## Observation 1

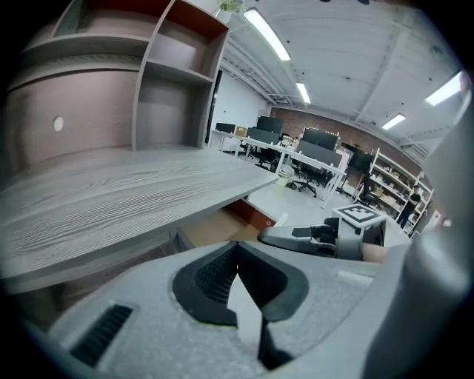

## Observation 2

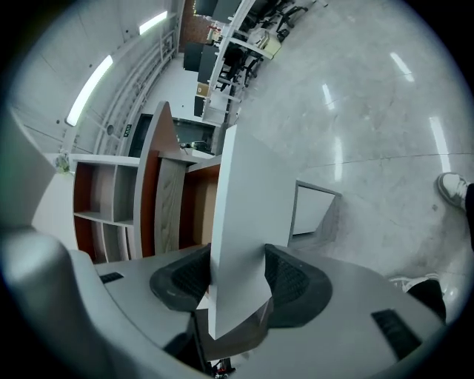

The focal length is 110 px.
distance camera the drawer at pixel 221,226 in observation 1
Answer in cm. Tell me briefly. 27.6 cm from the camera.
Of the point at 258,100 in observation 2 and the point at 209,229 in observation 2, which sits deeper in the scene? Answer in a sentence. The farther one is the point at 258,100 in observation 2.
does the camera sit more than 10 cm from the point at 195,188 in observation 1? Yes
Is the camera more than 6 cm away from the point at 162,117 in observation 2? Yes
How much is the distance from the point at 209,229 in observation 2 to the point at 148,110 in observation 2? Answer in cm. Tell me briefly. About 422.9 cm.
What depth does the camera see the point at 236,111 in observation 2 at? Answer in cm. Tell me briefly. About 229.7 cm from the camera.
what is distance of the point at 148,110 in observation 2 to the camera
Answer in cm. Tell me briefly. Around 237.0 cm.
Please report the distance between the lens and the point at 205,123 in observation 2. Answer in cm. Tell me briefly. Maybe 306.7 cm.
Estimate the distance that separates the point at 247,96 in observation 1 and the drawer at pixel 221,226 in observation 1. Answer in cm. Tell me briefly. Roughly 480.1 cm in a straight line.
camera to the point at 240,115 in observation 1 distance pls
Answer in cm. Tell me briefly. 376.1 cm.
